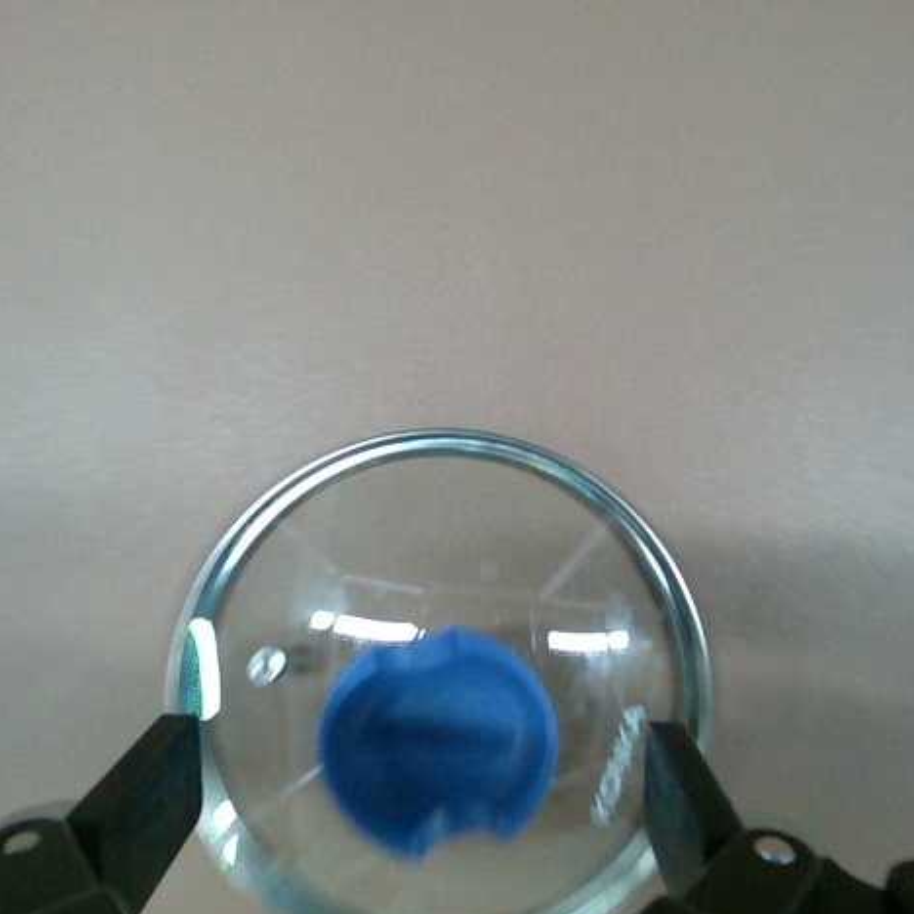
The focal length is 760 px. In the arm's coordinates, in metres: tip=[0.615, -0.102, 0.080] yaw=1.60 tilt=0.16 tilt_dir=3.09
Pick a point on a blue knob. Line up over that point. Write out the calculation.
Blue knob: at (440, 739)
Where the gripper would land: (429, 730)
Offset right in the picture ~ 0.003 m
Offset up in the picture ~ -0.002 m
Picture right, in the arm's axes = (cos(yaw), sin(yaw)) = (cos(1.60), sin(1.60)) = (-0.029, 1.000)
Picture up, in the arm's axes = (-sin(yaw), cos(yaw)) = (-1.000, -0.029)
Move = offset right * picture right + offset up * picture up = 0.003 * (-0.029, 1.000) + (-0.002) * (-1.000, -0.029) = (0.002, 0.003) m
New position = tip + move = (0.615, -0.102) + (0.002, 0.003) = (0.617, -0.099) m
Length of the move = sqrt(0.002**2 + 0.003**2) = 0.004 m
Lined up before moving (within 0.02 m)? 0.004 < 0.02, so yes
